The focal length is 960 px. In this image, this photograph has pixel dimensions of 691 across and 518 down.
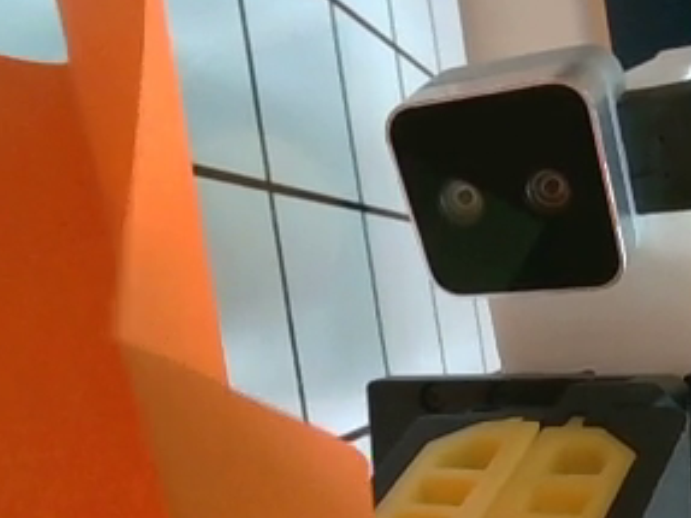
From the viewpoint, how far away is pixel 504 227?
7.37 inches

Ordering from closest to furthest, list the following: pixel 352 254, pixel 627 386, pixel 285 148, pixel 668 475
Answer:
pixel 668 475 < pixel 627 386 < pixel 285 148 < pixel 352 254

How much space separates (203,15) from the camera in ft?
1.107

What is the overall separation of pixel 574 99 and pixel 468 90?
0.020 m

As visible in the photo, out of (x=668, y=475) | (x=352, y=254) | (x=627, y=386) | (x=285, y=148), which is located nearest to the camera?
(x=668, y=475)

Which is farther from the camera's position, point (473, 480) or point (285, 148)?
point (285, 148)

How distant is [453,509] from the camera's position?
0.145 meters

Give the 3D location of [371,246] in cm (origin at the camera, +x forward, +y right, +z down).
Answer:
(45.8, 1.3, -0.5)

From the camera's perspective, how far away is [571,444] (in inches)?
6.16

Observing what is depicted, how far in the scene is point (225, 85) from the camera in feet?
1.125

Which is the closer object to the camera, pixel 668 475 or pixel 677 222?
pixel 668 475

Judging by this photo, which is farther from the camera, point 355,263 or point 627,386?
point 355,263

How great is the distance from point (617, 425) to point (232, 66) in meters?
0.230

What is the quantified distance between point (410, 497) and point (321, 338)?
0.229 m

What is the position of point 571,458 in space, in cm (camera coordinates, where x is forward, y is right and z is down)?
(15.5, 3.8, 3.4)

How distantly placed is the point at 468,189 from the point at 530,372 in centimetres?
4.7

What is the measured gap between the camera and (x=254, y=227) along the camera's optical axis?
1.124ft

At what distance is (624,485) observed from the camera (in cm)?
14.0

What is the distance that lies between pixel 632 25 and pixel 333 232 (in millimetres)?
428

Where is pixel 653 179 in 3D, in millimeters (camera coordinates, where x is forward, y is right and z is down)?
(176, 58, -15)

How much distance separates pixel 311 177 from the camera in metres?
0.403

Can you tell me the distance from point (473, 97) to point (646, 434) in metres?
0.069

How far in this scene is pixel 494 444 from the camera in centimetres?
16.4
